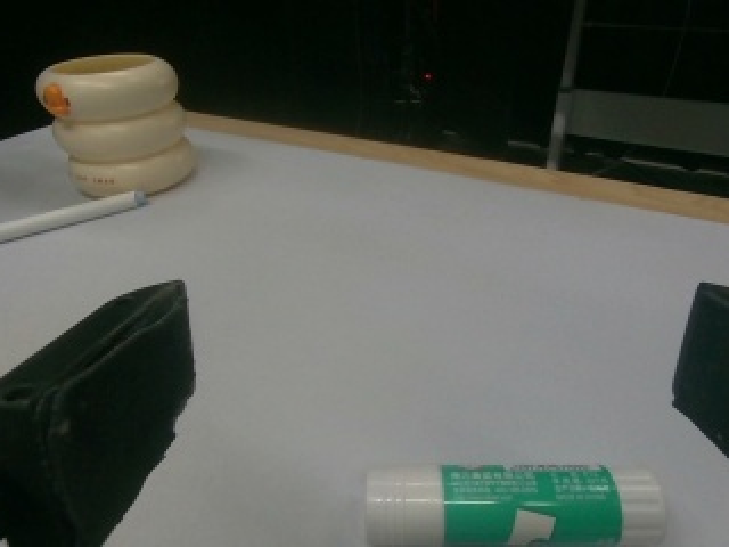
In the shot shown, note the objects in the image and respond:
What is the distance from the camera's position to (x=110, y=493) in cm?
6.6

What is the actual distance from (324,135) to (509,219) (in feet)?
1.020

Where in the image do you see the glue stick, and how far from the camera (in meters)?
(515, 504), 0.157 meters

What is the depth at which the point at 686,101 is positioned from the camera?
143.5cm

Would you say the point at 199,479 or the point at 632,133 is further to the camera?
the point at 632,133

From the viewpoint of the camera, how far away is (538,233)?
343 millimetres

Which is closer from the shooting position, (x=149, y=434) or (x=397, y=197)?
(x=149, y=434)

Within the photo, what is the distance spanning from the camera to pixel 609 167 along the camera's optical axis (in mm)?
1767

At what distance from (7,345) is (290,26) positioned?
1.414m

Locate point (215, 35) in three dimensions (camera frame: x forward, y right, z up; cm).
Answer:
(124.1, -37.0, 59.3)

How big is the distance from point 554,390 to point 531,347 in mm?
30

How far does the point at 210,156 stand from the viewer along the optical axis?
1.627 feet

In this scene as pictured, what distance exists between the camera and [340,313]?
0.279 meters

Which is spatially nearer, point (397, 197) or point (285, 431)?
point (285, 431)

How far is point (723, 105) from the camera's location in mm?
1392

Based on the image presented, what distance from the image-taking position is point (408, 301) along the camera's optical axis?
0.286m

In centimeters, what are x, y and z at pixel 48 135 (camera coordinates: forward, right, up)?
(57.0, -35.7, 15.6)
